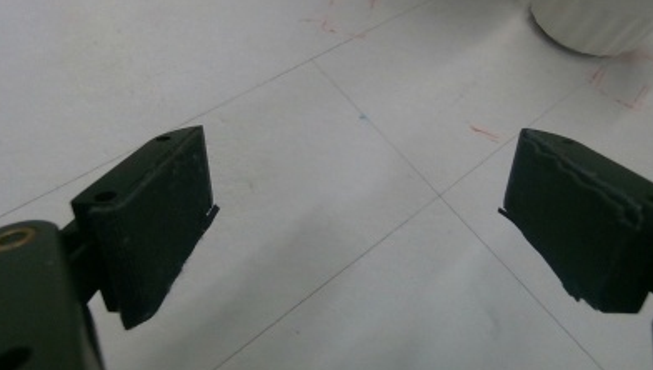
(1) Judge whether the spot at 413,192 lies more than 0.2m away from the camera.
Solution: no
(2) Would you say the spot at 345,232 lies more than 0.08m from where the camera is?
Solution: yes
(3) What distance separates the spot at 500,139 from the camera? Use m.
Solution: 0.167m
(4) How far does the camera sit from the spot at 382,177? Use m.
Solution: 0.155m
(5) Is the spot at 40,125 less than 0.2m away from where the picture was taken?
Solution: yes
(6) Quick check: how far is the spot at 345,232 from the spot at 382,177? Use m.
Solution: 0.030m
